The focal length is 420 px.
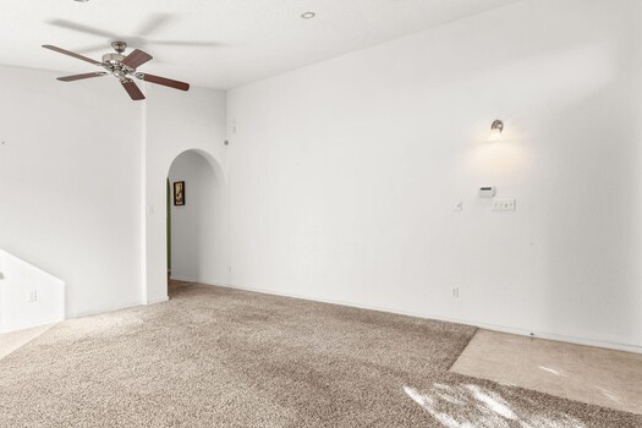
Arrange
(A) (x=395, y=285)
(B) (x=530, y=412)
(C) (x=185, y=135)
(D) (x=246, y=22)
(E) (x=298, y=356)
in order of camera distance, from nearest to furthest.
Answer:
1. (B) (x=530, y=412)
2. (E) (x=298, y=356)
3. (D) (x=246, y=22)
4. (A) (x=395, y=285)
5. (C) (x=185, y=135)

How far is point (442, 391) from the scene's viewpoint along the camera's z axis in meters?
2.76

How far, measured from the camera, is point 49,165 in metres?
4.75

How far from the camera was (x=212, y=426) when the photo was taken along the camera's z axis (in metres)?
2.32

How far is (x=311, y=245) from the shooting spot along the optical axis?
18.5ft

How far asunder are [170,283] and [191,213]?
124 cm

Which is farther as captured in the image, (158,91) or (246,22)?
(158,91)

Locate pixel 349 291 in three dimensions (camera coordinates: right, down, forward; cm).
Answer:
(35, 98, 527)

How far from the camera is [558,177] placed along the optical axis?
12.7 feet

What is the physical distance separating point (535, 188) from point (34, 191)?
17.3ft

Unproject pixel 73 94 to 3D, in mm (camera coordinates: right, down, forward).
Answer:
(-2916, -1405, 4914)

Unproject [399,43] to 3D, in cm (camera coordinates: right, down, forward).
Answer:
(89, -195, 484)

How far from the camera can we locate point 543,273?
3.94 meters

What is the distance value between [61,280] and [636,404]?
546 centimetres

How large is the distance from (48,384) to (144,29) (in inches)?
127

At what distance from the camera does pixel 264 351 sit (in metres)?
3.58

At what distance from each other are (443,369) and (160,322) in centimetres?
305

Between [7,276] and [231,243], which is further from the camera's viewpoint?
[231,243]

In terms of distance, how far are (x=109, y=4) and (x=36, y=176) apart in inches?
89.2

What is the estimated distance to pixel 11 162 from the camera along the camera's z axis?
449 cm

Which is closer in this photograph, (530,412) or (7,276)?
(530,412)

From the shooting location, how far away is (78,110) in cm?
495

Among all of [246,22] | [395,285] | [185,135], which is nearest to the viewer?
[246,22]
